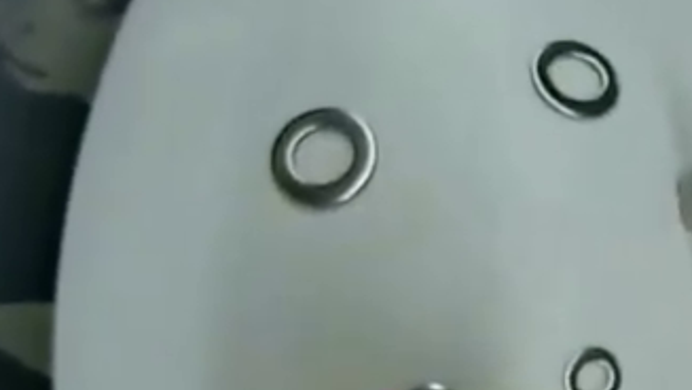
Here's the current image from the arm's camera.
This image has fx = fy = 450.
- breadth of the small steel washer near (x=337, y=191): 3.6 centimeters.
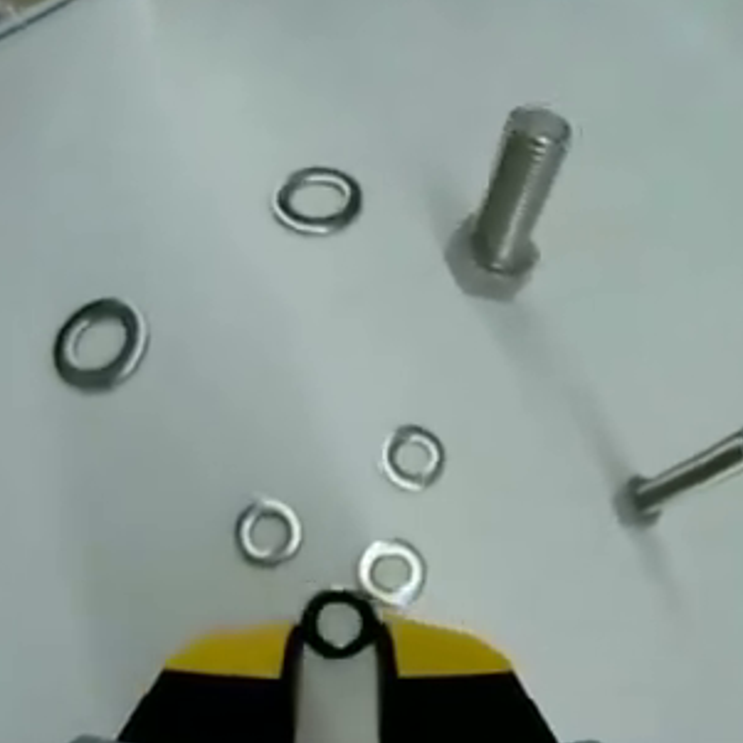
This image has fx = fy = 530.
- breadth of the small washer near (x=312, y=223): 3.4 centimeters.
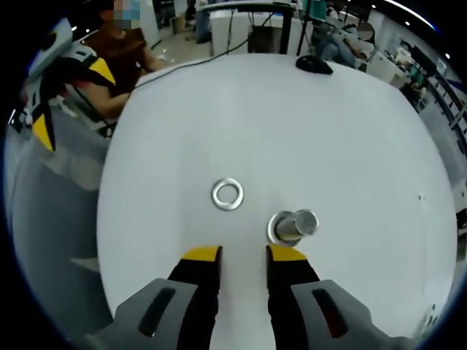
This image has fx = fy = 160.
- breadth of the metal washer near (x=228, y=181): 3.5 centimeters.
